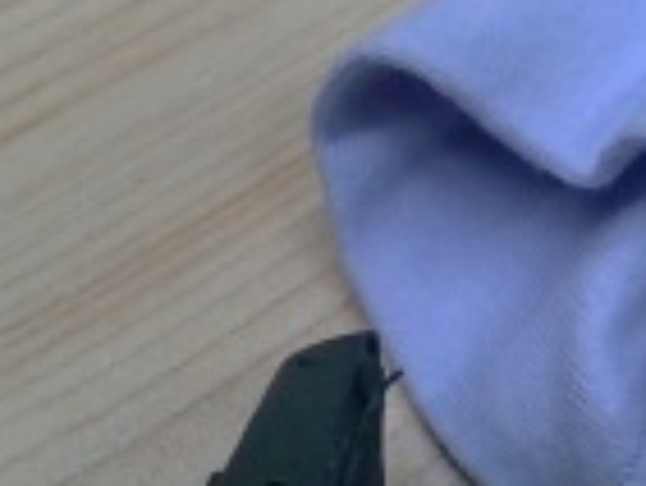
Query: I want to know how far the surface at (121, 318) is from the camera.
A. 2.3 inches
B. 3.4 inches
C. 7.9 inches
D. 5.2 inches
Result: D
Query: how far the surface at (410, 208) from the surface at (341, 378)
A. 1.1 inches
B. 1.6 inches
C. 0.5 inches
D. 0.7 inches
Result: B
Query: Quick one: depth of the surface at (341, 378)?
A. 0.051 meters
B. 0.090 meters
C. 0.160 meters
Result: B
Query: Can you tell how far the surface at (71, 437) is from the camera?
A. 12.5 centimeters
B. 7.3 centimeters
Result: A
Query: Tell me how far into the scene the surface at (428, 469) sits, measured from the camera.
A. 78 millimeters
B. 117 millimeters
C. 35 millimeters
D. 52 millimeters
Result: B
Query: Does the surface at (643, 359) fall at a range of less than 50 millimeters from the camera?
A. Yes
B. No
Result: B
